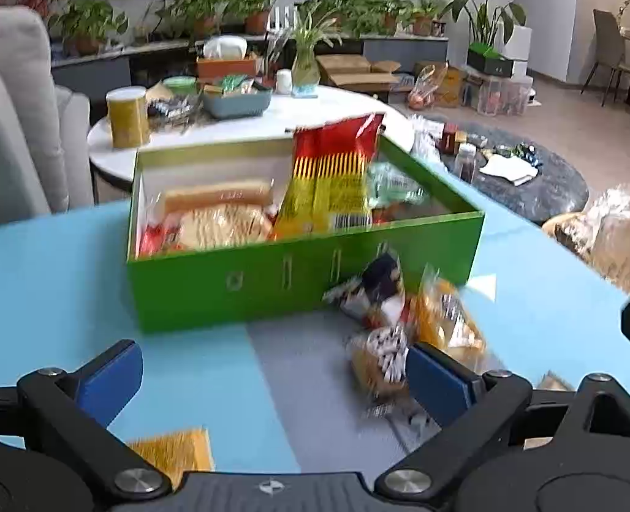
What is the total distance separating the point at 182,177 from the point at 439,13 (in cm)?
286.9

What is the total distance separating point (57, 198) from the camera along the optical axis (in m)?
0.608

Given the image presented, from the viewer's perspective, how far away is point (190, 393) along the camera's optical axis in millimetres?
278

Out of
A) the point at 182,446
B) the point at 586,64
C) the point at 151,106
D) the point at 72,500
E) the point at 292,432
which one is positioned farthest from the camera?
the point at 586,64

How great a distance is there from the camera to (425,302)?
0.303 metres

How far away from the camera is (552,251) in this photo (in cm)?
44.2

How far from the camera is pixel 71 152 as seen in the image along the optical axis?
0.725m

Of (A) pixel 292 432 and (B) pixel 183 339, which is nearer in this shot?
(A) pixel 292 432

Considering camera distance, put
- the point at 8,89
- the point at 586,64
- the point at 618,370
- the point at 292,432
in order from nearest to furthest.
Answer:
1. the point at 292,432
2. the point at 618,370
3. the point at 8,89
4. the point at 586,64

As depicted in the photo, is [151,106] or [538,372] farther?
[151,106]

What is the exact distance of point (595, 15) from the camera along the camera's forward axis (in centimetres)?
327.6

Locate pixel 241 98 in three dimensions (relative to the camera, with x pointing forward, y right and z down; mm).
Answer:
(1023, -168, -370)

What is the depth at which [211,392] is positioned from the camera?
28.1cm

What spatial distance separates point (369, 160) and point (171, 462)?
278 mm

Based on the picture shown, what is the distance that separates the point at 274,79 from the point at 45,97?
0.865m

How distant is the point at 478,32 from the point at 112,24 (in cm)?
232.1

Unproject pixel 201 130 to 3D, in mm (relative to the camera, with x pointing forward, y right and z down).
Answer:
(979, -250, -282)

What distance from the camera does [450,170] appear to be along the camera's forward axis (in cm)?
103.5

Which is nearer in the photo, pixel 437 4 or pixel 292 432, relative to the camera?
pixel 292 432

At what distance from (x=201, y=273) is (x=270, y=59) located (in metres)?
1.141

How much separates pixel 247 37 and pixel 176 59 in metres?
0.407

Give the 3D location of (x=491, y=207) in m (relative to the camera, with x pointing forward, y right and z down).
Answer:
(0.514, 0.210, -0.056)

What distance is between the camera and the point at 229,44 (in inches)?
47.97
